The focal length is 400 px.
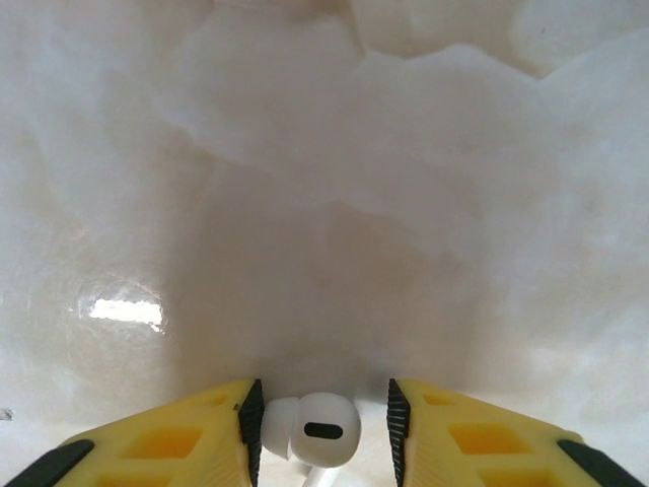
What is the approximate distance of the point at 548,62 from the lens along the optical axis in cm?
7.5

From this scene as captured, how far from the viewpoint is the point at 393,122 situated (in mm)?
76

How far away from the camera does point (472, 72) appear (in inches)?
2.92

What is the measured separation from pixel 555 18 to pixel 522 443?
0.244 ft

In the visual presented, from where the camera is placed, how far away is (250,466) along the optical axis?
82 mm

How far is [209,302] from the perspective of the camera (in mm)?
84

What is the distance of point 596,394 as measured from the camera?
0.102 meters

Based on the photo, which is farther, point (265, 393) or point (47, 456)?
point (265, 393)

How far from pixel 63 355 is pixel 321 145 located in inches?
2.78

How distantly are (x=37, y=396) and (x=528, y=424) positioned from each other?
101 millimetres

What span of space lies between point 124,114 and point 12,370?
61 millimetres

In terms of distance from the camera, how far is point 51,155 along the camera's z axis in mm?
72

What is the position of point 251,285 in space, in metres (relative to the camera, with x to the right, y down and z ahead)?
(-0.015, 0.008, 0.084)

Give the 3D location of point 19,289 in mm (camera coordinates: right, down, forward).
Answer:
(-61, 8, 79)

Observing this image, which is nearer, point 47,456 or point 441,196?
point 47,456

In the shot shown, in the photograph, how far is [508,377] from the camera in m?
0.097

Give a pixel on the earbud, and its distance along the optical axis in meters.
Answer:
[309, 431], 0.082 meters
